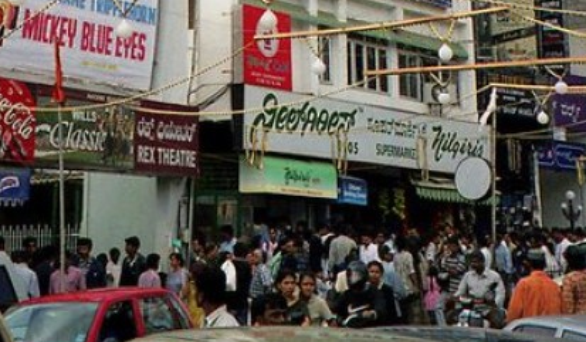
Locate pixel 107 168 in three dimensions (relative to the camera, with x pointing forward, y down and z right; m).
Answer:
(21.32, -0.06, -3.77)

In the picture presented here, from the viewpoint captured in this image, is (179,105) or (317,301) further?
(179,105)

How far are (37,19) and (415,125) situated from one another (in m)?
13.5

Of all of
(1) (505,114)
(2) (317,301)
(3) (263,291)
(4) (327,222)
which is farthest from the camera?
(1) (505,114)

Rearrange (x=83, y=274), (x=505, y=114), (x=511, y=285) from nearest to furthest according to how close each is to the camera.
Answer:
(x=83, y=274), (x=511, y=285), (x=505, y=114)

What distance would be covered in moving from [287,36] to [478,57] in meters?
21.2

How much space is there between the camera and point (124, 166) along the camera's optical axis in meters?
21.7

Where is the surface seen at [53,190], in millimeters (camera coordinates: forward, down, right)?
(24570, 466, -5612)

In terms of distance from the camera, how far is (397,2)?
31121mm

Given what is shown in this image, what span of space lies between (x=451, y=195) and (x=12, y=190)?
16.3 meters

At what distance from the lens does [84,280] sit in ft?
52.4

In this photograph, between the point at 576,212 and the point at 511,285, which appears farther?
the point at 576,212

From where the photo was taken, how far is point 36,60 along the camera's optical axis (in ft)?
67.3

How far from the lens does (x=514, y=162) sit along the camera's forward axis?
36389mm

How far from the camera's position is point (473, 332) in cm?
654

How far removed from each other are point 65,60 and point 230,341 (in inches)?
686

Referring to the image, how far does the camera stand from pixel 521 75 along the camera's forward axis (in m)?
37.7

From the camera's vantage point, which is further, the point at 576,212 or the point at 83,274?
the point at 576,212

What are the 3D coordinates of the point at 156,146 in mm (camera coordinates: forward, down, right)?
(22553, -517, -2925)

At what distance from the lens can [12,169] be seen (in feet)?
63.5

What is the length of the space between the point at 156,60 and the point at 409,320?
1077 cm

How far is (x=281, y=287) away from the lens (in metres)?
9.35

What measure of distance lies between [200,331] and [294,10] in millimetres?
22858
